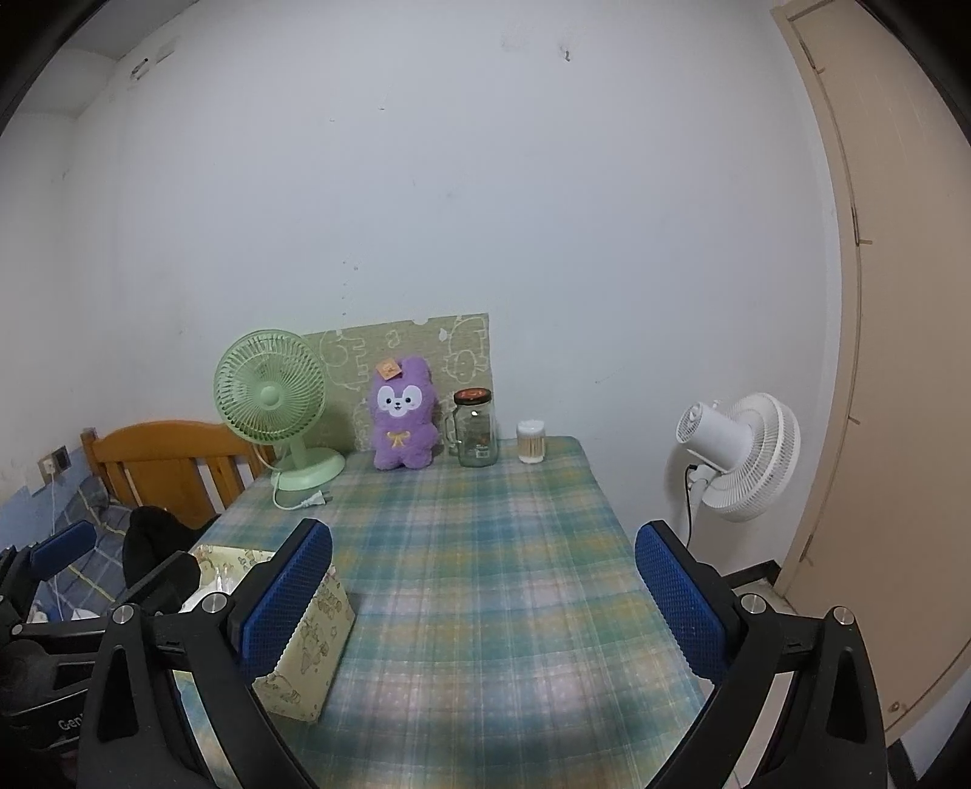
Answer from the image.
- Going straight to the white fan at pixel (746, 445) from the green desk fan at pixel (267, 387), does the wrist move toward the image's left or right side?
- Right.
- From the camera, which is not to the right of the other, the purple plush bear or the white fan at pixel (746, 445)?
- The purple plush bear.
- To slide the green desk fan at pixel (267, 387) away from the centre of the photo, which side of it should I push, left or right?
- Right.
